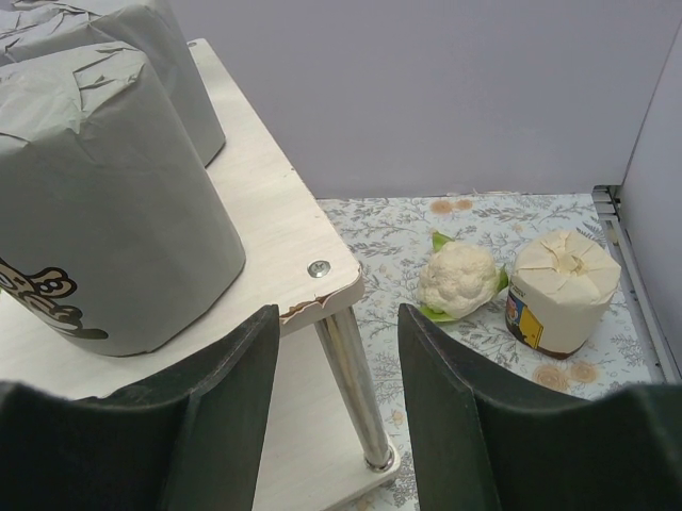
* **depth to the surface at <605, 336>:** 531 mm
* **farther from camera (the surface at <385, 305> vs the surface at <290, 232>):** The surface at <385, 305>
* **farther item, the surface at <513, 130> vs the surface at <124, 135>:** The surface at <513, 130>
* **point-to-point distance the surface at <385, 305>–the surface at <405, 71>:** 361 mm
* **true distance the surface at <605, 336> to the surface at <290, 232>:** 482 mm
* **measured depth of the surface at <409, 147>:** 736 mm
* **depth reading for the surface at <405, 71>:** 646 mm
